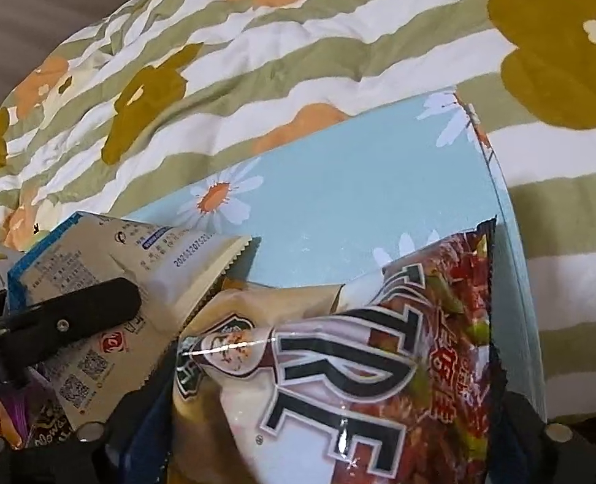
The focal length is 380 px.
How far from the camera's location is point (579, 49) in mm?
250

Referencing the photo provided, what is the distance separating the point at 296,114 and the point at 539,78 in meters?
0.26

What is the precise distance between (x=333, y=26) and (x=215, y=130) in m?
0.20

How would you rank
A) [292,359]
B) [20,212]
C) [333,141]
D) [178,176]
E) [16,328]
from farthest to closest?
[20,212]
[178,176]
[333,141]
[16,328]
[292,359]

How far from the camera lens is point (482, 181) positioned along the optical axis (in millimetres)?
123

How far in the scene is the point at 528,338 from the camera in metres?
0.10

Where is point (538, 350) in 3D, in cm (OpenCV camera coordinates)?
(7.7, 3.5, 9.9)

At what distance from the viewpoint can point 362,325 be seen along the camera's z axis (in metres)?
0.07

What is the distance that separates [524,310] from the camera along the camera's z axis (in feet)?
0.34

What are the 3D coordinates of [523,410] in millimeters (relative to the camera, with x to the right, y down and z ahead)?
(54, 41, 73)

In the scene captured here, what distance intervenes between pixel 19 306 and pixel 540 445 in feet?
0.58

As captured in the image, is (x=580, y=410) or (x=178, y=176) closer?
(x=580, y=410)

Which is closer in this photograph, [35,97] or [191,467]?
[191,467]

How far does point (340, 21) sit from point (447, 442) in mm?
484

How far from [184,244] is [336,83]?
0.31 m

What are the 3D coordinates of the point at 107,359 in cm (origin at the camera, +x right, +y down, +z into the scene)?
(-7.3, 4.4, 12.5)

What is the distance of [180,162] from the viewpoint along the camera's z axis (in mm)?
464

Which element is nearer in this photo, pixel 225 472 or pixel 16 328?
pixel 225 472

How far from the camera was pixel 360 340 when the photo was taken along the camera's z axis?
0.239ft

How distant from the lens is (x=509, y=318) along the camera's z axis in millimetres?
105

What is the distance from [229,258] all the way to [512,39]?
351 millimetres

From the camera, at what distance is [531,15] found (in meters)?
0.28

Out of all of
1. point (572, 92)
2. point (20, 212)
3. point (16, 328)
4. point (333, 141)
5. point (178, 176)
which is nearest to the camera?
point (16, 328)
